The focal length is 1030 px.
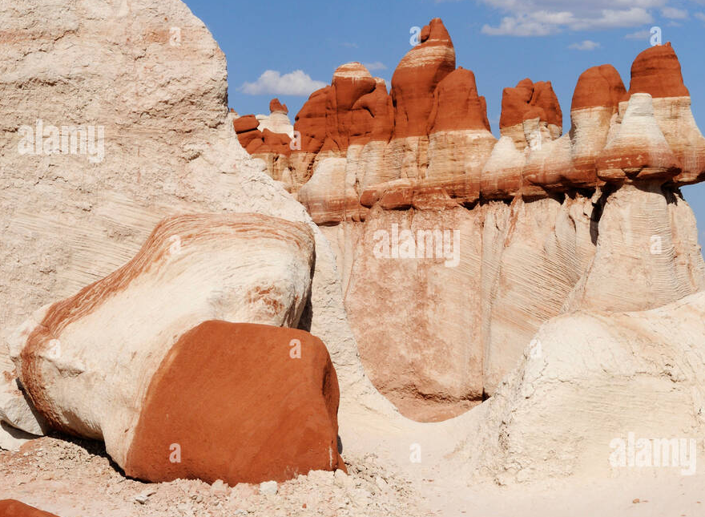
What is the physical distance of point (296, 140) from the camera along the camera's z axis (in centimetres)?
3097

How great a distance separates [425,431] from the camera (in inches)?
452

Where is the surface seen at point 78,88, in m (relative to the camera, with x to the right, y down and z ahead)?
(-2.90, -1.79, 11.20)

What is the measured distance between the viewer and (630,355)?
9.28m

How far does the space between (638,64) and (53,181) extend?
12074mm

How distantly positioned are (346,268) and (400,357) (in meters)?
3.11

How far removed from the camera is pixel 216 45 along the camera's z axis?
11.7 meters

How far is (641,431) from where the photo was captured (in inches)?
357

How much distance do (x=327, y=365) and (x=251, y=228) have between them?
72.2 inches

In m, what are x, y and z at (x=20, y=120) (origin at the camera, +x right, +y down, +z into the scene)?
(-3.44, -1.43, 11.02)

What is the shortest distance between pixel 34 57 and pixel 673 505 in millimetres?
7777

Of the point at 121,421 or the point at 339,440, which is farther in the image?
the point at 339,440

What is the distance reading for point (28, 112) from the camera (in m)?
11.1

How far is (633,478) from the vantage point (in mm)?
8686

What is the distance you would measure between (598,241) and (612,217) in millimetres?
489

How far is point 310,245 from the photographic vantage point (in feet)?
34.9

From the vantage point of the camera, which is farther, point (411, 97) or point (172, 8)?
point (411, 97)

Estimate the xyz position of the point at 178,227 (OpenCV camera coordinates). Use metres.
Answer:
(-1.64, -0.29, 9.90)

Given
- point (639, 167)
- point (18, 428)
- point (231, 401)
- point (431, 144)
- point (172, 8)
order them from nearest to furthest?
point (231, 401) < point (18, 428) < point (172, 8) < point (639, 167) < point (431, 144)

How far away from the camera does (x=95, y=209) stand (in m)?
11.0

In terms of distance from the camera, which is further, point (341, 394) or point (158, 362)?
point (341, 394)

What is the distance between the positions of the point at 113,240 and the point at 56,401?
2.21m

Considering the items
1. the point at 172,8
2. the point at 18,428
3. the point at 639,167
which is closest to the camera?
the point at 18,428
